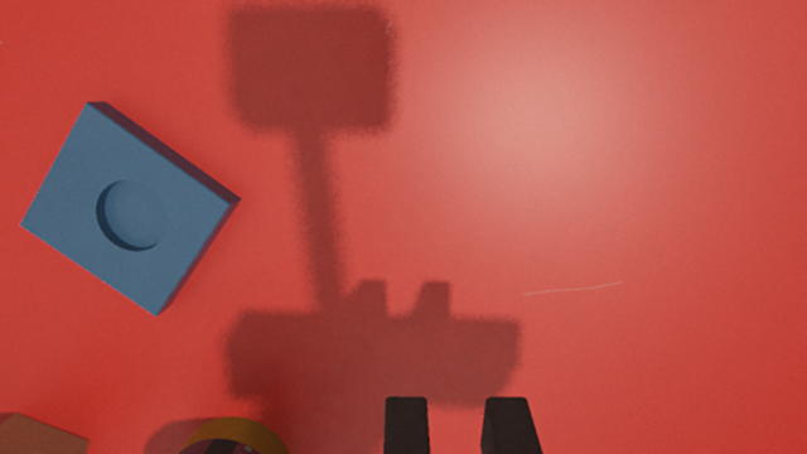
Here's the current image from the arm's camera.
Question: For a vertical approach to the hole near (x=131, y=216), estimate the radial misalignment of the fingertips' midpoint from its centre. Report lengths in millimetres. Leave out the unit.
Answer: 126

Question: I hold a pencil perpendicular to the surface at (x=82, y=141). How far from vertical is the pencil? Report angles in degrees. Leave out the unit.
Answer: 0

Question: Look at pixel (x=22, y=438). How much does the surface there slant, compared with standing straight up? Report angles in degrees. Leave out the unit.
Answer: 0

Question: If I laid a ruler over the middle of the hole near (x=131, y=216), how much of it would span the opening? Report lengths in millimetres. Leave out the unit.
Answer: 28

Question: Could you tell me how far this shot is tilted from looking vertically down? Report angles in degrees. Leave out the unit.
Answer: 14

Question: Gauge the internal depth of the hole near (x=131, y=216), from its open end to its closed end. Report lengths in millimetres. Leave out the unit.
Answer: 5

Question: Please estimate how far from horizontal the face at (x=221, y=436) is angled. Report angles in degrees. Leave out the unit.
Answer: 89

